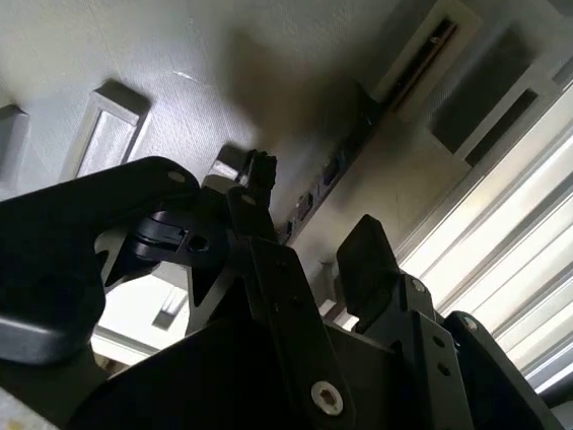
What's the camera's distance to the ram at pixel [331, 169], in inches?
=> 6.0in
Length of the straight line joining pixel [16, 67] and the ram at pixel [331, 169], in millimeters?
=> 118mm
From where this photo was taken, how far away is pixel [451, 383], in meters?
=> 0.078m
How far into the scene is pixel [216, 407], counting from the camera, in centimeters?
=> 6.3cm
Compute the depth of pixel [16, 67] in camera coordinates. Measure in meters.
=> 0.144m
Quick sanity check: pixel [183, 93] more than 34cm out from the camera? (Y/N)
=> N
